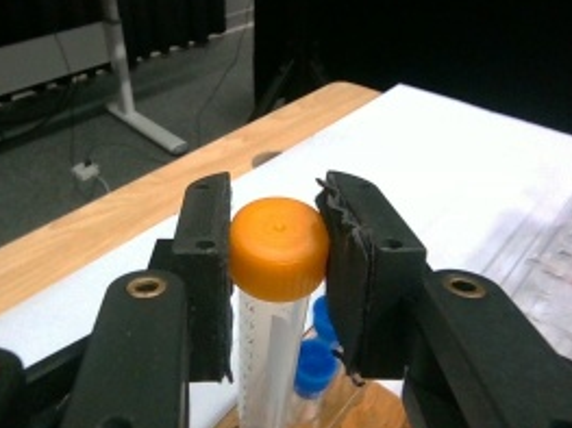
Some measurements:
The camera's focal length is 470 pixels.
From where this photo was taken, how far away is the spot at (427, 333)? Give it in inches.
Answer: around 2.8 in
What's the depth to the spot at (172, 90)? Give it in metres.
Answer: around 2.078 m
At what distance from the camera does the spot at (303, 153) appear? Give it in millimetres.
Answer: around 517 mm
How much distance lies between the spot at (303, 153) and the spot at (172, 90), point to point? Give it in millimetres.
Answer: around 1721 mm
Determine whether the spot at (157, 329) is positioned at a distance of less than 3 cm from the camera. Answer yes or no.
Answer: no
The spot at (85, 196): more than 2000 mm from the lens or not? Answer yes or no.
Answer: no
